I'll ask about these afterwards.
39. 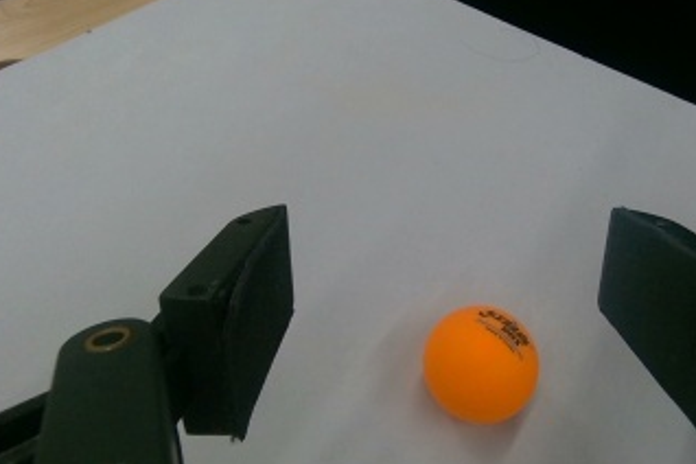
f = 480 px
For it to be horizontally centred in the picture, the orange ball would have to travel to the left.
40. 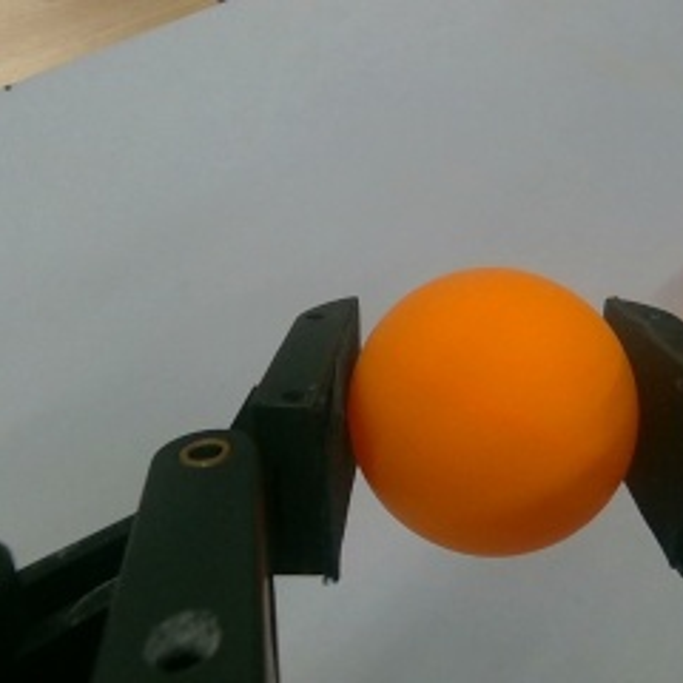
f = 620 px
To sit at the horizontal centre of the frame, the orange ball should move left.
